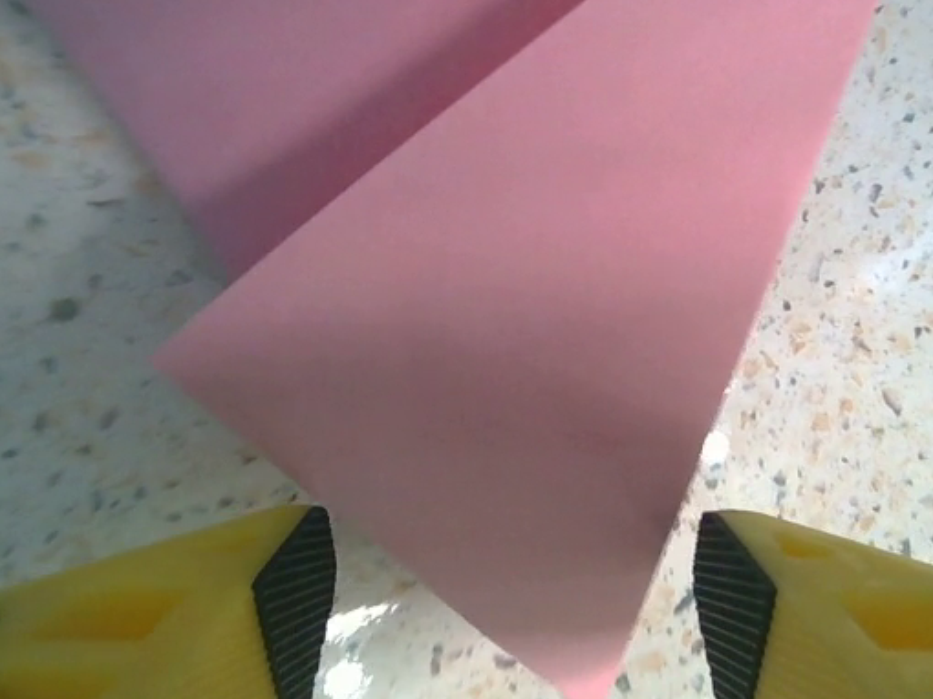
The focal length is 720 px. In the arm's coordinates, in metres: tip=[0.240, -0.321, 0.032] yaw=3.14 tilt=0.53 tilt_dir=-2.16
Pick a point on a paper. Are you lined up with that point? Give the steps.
Paper: at (482, 355)
Going straight down, the gripper lands at: (493, 515)
Gap right in the image: about -0.003 m
Gap up in the image: about 0.024 m
Image right, in the arm's axes = (cos(yaw), sin(yaw)) = (cos(3.14), sin(3.14)) = (-1.000, 0.002)
Image up, in the arm's axes = (-sin(yaw), cos(yaw)) = (-0.002, -1.000)
Move = gap right * image right + gap up * image up = -0.003 * (-1.000, 0.002) + 0.024 * (-0.002, -1.000) = (0.003, -0.024) m
Goal = tip + move = (0.240, -0.321) + (0.003, -0.024) = (0.243, -0.345) m
Length of the move = sqrt(0.003^2 + (-0.024)^2) = 0.024 m
Lined up (within 0.02 m)? 0.024 >= 0.02, so no
